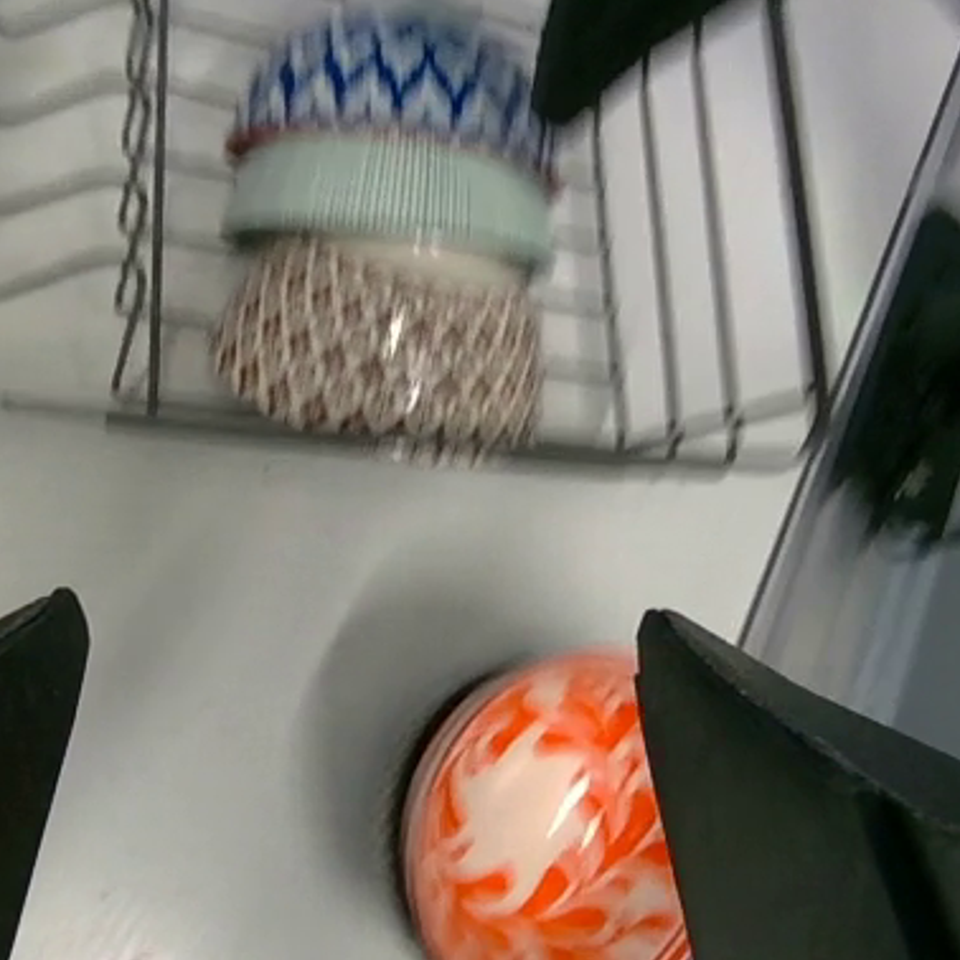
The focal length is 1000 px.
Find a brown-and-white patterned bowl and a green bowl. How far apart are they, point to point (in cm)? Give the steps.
Brown-and-white patterned bowl: at (346, 344), depth ≈ 28.2 cm
Green bowl: at (392, 186), depth ≈ 28.3 cm
Gap across the image ≈ 4.7 cm
Depth gap = 28.3 − 28.2 = 0.1 cm
Distance = √(gap across the image² + depth gap²) = √(4.7² + 0.1²) = 4.7 cm
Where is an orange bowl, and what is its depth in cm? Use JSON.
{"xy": [544, 910], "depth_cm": 30.4}
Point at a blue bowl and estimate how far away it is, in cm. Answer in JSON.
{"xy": [420, 69], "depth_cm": 28.8}
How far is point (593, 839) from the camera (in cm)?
31.4
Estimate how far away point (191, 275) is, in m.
0.37
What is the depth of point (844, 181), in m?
0.54
